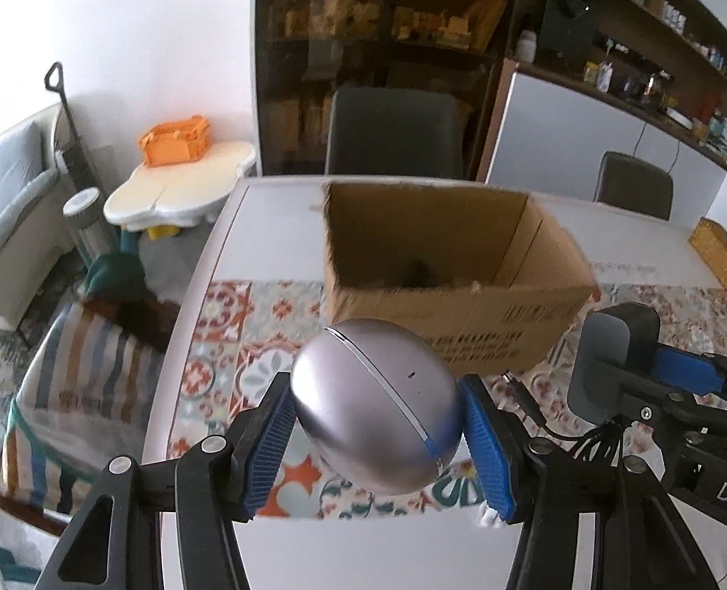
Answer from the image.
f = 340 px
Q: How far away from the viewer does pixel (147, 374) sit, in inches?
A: It's 15.5 in away.
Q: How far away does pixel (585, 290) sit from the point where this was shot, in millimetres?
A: Estimated at 249 mm.
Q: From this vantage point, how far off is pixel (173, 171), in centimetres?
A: 117.1 cm.
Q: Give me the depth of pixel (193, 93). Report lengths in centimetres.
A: Approximately 119.2 cm.
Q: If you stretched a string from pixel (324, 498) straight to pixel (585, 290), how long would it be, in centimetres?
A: Best guess: 29.1 cm.
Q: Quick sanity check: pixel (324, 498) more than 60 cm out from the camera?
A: No.
